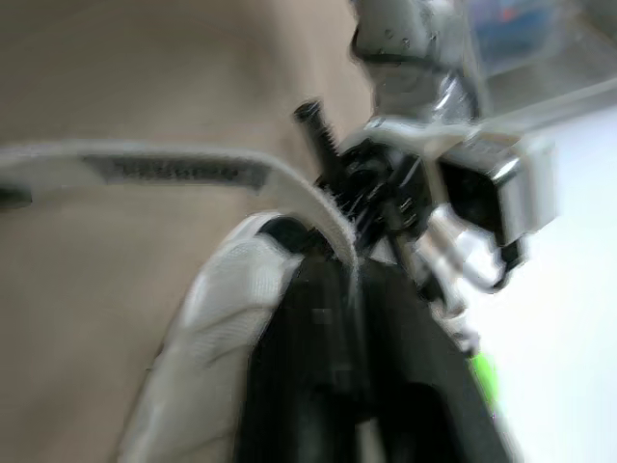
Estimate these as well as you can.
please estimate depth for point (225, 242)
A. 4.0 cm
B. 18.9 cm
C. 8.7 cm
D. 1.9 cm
B

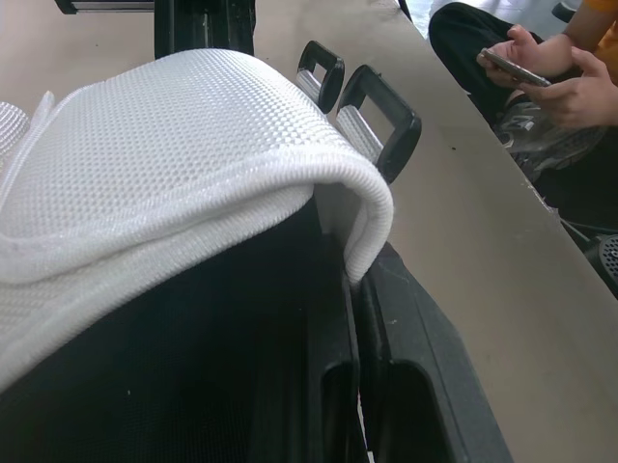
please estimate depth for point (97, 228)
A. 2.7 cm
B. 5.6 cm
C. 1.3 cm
B

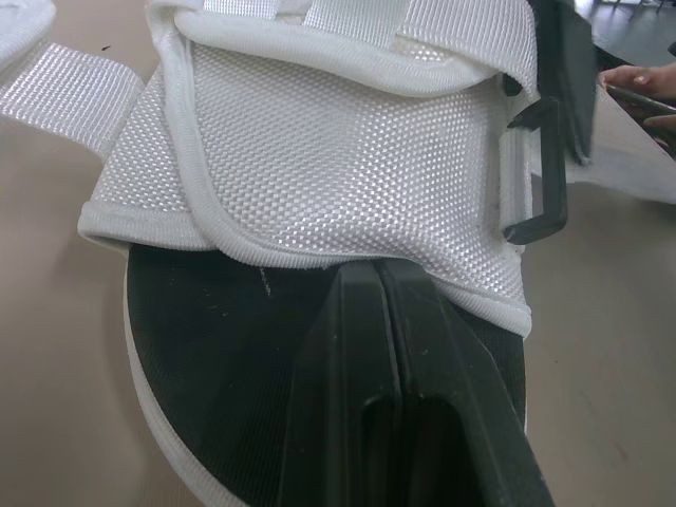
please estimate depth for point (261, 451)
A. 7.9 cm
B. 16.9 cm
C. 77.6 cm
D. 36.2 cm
A

